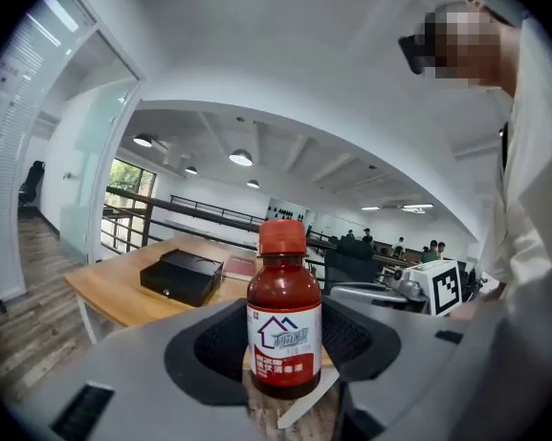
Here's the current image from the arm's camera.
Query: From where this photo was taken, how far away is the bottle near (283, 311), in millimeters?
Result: 72 mm.
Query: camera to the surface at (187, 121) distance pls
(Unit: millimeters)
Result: 3984 mm.
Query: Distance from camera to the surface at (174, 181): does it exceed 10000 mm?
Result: No.
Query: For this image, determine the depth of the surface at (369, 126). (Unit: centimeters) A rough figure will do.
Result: 146 cm.
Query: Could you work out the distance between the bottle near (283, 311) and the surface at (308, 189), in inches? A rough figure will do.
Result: 318 in.
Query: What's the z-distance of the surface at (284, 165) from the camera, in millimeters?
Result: 6455 mm.
